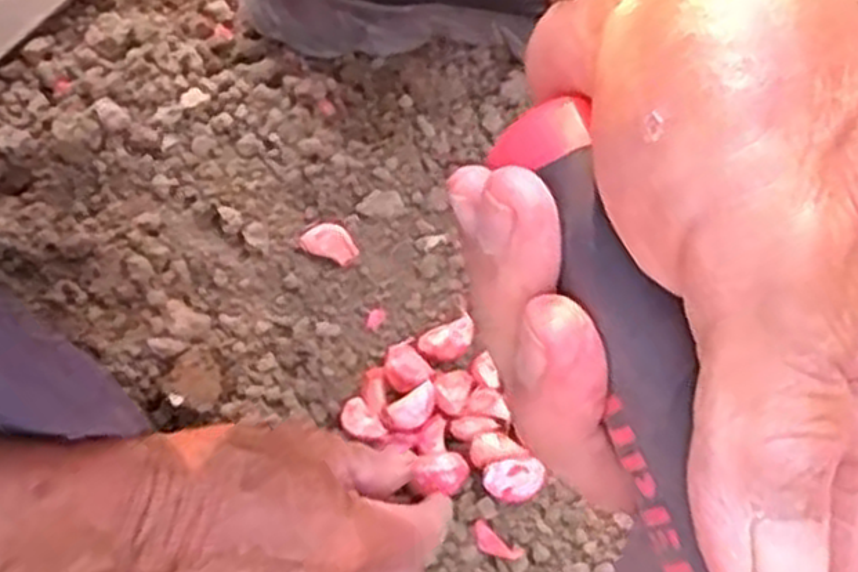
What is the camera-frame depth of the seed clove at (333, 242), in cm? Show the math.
Opposite edges: (300, 235), (359, 257)
True span across the line of sight: about 3.3 cm
Span in pixels = sqrt((359 - 300)^2 + (257 - 235)^2) = 63 px
Focal length: about 1020 px
Depth = focal length * true span / span in pixels = 1020 * 3.3 / 63 = 53.4 cm
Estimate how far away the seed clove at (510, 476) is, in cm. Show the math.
Opposite edges: (481, 479), (546, 479)
True span across the line of sight: about 3.1 cm
Span in pixels = 546 - 481 = 65 px
Depth = focal length * true span / span in pixels = 1020 * 3.1 / 65 = 48.6 cm
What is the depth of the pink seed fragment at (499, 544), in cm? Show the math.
Opposite edges: (472, 524), (519, 559)
True span across the line of sight: about 2.8 cm
Span in pixels = sqrt((519 - 472)^2 + (559 - 524)^2) = 59 px
Depth = focal length * true span / span in pixels = 1020 * 2.8 / 59 = 48.4 cm
